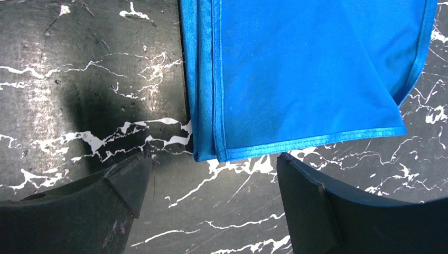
<question>How far forward is the cloth @ (304, 70), measured from the fingertips along where the gripper points (mm)?</question>
<answer>78</answer>
<question>To get my fingers lined up with the cloth @ (304, 70), which way and how far do I move sideways (mm)? Count right as positive.</question>
<answer>+76</answer>
